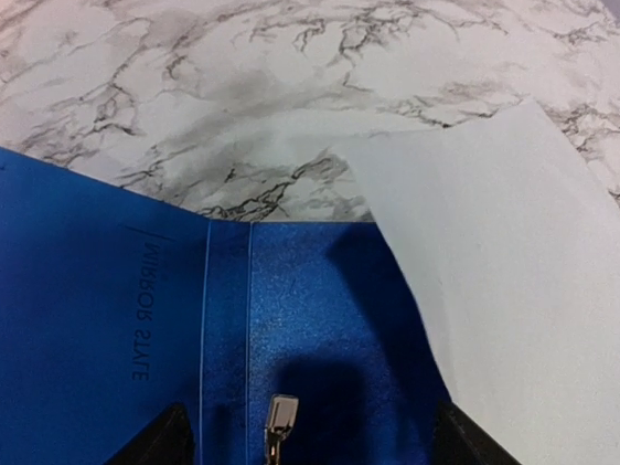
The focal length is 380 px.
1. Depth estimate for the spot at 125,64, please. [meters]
It's roughly 0.193 meters from the lens.
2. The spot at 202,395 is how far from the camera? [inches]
Roughly 5.5 inches.
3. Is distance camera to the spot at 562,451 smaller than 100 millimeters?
No
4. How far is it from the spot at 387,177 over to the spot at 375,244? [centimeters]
~3.6 centimeters
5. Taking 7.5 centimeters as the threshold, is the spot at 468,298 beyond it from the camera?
Yes
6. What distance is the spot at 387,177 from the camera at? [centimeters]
Roughly 18.1 centimeters from the viewpoint.
